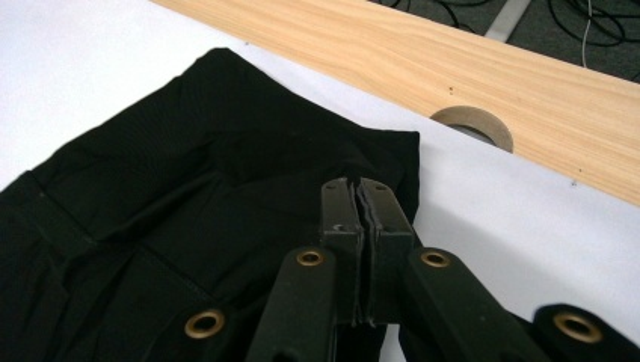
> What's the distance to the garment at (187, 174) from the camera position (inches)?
Roughly 6.6 inches
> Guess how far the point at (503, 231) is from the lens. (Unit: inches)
Roughly 5.5 inches
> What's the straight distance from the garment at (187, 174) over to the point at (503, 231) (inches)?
Roughly 6.0 inches
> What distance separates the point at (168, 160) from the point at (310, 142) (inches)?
Roughly 3.0 inches
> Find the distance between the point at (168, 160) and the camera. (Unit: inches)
Roughly 6.8 inches
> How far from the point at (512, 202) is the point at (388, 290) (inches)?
Roughly 3.9 inches
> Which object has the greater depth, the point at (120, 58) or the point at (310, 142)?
The point at (120, 58)
